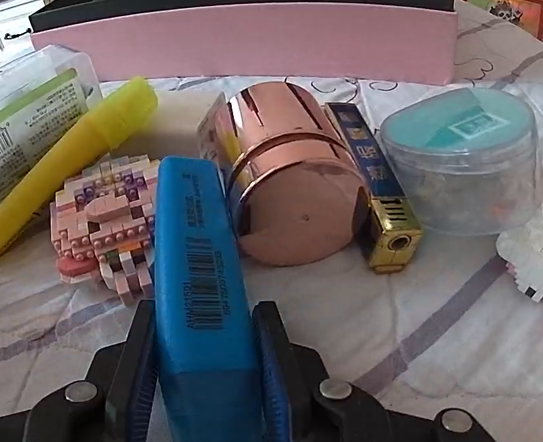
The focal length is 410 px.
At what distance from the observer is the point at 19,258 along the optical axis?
14.2 cm

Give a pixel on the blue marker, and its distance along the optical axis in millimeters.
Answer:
[201,274], 105 millimeters

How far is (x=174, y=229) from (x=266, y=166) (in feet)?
0.103

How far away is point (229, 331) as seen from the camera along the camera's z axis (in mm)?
95

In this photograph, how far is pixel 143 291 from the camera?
12.9 cm

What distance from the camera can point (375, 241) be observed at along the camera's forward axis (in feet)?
0.417

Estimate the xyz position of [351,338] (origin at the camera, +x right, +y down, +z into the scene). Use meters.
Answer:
(0.024, 0.034, 0.116)

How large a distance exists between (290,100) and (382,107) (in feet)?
0.274

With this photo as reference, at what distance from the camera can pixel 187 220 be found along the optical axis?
11.6 cm

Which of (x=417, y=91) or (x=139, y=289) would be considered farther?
(x=417, y=91)

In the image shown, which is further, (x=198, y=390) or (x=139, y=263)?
(x=139, y=263)

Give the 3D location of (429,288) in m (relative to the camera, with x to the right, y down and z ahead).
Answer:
(0.051, 0.022, 0.126)

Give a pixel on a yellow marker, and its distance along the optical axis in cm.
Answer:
[67, 171], 14.7 cm

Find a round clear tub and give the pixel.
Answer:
[459, 162]

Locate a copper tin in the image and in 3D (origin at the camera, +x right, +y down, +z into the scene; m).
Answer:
(292, 189), at (0.006, -0.009, 0.118)

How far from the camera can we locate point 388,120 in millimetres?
143

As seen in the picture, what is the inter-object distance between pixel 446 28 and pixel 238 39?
0.396 feet

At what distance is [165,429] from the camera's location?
0.320ft

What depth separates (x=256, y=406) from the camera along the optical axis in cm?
9.0

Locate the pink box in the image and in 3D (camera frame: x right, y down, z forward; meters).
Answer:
(246, 41), at (-0.012, -0.104, 0.223)

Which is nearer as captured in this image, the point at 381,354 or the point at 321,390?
the point at 321,390

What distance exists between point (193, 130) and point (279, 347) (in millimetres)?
106

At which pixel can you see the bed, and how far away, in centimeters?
[511,356], 10.5 centimeters
